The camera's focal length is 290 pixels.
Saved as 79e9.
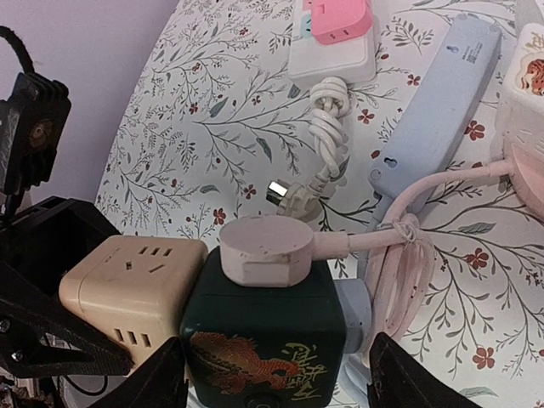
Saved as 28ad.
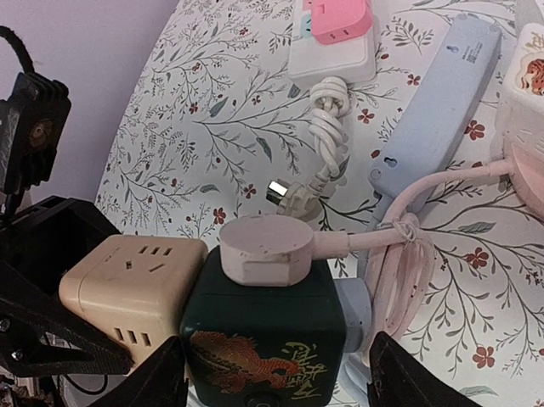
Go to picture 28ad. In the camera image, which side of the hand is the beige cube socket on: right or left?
Left.
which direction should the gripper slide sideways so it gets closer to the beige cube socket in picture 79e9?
Left.
